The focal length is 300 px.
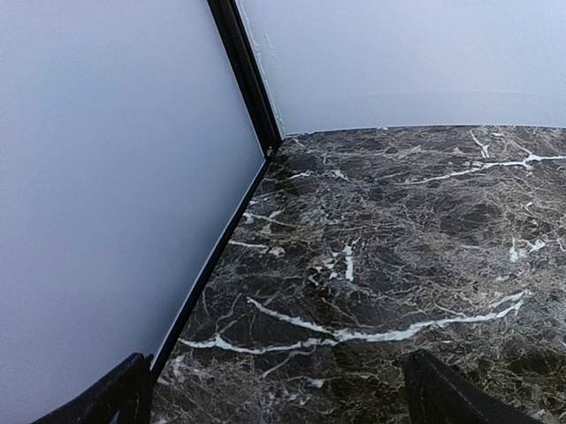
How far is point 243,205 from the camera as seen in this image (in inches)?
15.29

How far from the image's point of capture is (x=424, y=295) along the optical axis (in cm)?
20.7

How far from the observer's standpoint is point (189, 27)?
334 millimetres

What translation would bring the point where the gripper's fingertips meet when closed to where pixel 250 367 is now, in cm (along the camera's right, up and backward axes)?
(-2.1, -6.1, -11.4)

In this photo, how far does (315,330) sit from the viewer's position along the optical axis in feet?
0.707

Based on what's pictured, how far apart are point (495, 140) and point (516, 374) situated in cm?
30.3

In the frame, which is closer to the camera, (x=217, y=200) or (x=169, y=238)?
(x=169, y=238)

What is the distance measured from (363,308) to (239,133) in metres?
0.328

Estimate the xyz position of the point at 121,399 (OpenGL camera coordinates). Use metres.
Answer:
(-0.044, -0.054, -0.068)

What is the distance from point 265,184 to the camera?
38.6cm

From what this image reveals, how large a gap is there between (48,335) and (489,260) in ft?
1.181

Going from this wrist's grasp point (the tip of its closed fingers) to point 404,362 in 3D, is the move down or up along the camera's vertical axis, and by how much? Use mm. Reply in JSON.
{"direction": "down", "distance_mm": 47}

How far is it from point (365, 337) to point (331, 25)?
15.28 inches

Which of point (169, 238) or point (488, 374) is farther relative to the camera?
point (169, 238)

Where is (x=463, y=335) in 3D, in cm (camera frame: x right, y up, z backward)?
(13.2, -8.5, -17.2)

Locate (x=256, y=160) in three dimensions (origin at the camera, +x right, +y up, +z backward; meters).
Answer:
(-0.032, 0.087, -0.495)

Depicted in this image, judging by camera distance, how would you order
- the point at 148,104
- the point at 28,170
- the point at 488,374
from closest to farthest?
the point at 488,374 → the point at 28,170 → the point at 148,104

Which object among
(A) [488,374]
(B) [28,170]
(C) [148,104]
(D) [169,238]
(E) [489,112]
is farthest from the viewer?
(E) [489,112]

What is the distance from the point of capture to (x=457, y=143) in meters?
0.335

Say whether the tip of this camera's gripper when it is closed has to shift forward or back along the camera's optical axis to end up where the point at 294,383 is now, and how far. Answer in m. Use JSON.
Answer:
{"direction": "forward", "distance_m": 0.095}

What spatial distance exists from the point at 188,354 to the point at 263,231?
147 mm

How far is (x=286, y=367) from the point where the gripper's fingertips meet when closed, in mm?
121

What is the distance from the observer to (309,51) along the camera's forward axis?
1.315ft

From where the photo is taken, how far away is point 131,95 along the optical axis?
263 mm

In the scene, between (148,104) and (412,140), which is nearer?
(148,104)

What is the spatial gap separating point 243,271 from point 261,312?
0.053 m

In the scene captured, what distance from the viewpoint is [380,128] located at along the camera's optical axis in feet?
1.358
